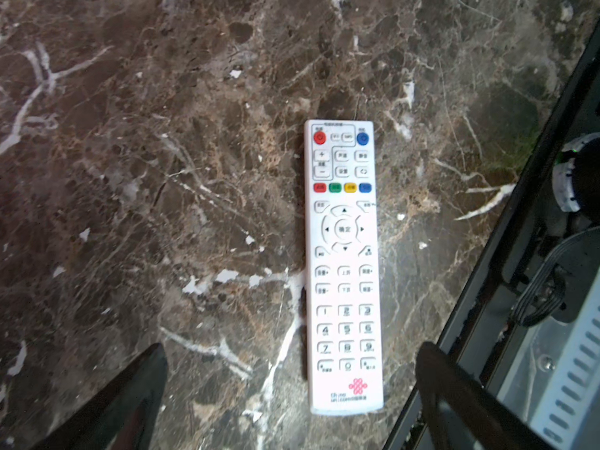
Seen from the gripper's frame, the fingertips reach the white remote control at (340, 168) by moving 3.8 centimeters right, 2.6 centimeters up and 11.3 centimeters forward.
